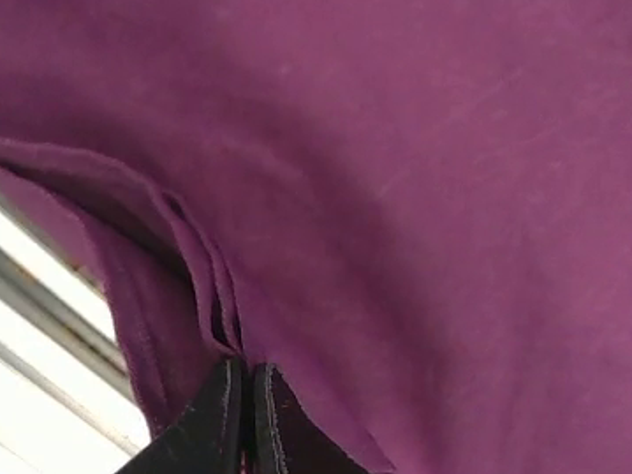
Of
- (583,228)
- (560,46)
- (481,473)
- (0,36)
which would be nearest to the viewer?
(0,36)

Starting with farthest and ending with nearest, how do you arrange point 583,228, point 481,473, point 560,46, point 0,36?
point 481,473 > point 583,228 > point 560,46 > point 0,36

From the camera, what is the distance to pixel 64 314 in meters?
0.212

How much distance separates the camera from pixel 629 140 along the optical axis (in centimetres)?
21.0

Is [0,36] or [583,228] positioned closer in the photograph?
[0,36]

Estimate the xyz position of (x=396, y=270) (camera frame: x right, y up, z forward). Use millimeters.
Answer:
(24, -11, 215)

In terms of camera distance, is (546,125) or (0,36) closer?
(0,36)

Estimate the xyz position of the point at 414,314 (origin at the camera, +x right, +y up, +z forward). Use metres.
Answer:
(0.031, -0.025, 0.224)

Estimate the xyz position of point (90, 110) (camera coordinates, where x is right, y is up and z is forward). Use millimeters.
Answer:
(-59, 33, 180)

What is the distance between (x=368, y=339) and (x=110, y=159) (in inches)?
3.92

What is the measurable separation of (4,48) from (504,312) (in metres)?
0.167

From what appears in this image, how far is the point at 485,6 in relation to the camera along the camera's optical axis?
18.7cm

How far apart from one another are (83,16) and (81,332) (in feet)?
0.319

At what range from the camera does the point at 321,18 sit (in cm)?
18.1

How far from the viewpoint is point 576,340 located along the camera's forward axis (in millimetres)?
240

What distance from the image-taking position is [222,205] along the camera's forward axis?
19.7cm

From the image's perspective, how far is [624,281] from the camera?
0.762 feet

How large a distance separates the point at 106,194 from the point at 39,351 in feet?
0.211

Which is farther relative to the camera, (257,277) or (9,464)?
(9,464)

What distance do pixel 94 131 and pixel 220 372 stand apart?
0.276 ft

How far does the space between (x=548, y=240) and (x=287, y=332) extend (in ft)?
0.280

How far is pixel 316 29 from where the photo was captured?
182mm

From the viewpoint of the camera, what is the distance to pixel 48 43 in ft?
0.564
